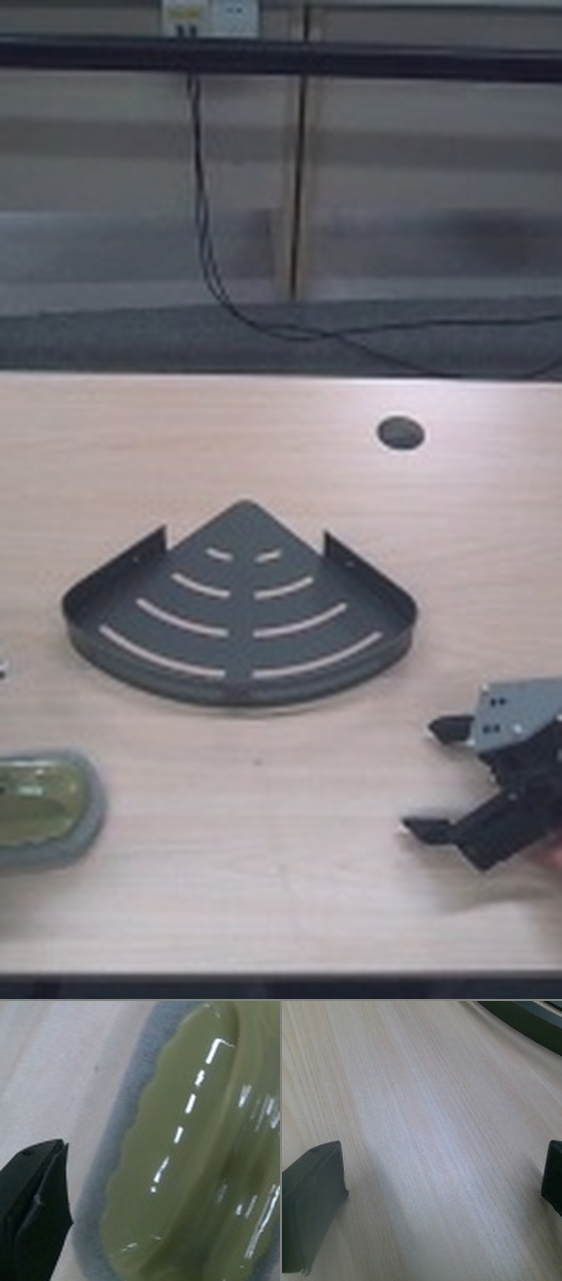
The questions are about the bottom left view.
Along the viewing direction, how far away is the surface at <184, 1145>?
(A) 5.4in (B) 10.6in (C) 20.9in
(A)
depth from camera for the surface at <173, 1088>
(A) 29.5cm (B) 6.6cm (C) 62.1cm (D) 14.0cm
(D)
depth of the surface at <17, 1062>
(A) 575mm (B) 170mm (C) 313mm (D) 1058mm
(B)
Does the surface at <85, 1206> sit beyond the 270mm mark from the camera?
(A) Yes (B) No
(B)
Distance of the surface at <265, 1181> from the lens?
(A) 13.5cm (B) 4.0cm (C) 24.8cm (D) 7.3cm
(A)
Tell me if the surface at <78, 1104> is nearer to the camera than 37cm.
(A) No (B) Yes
(B)
